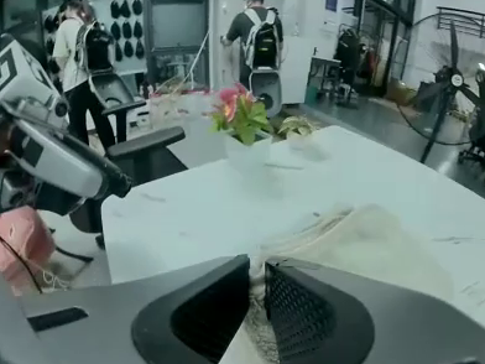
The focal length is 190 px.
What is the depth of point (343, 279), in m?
0.07
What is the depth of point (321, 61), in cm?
292.8
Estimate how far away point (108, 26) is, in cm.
187.3
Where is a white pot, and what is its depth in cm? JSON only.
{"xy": [248, 159], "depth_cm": 32.4}
